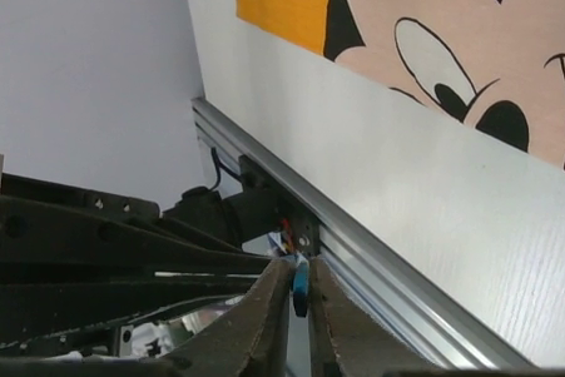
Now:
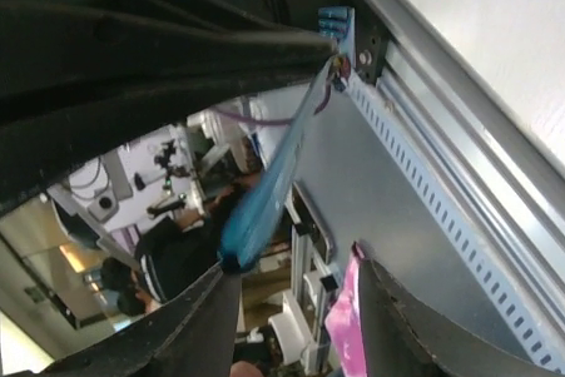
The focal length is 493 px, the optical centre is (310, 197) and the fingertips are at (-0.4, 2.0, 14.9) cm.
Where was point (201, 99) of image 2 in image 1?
[174, 293]
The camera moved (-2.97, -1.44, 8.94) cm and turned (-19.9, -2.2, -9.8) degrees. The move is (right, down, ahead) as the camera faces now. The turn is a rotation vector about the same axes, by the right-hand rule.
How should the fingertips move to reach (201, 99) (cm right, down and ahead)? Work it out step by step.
Same point in image 1: (174, 293)
Lens distortion: small
With the camera's turn undone = (174, 293) rotated by (19.9, 2.2, 9.8) degrees = (195, 98)
Shift in x = 195 − 201 = -6 px, too small to triangulate
Depth by eye ≈ 15.9 cm
Right of the camera = (x − centre x) × depth ÷ focal length = (201 − 310) × 15.9 ÷ 493 = -3.5 cm
Down from the camera = (y − centre y) × depth ÷ focal length = (99 − 197) × 15.9 ÷ 493 = -3.2 cm
From the fingertips = (right, down, depth) − fingertips = (-3.5, -3.2, 15.9) − (-0.4, 2.0, 14.9) = (-3.1, -5.2, 1.0) cm
Between the fingers? no
